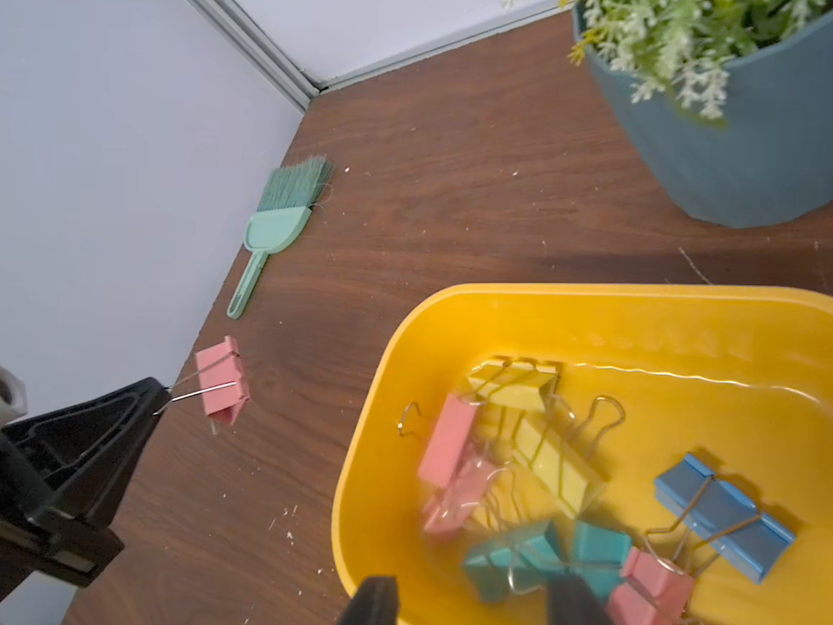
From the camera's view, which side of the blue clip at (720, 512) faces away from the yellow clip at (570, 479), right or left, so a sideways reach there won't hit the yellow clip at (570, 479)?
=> right
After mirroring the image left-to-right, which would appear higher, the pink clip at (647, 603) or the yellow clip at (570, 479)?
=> the yellow clip
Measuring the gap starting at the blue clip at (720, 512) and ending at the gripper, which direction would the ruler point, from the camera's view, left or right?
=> left
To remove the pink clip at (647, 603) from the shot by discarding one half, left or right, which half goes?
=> right
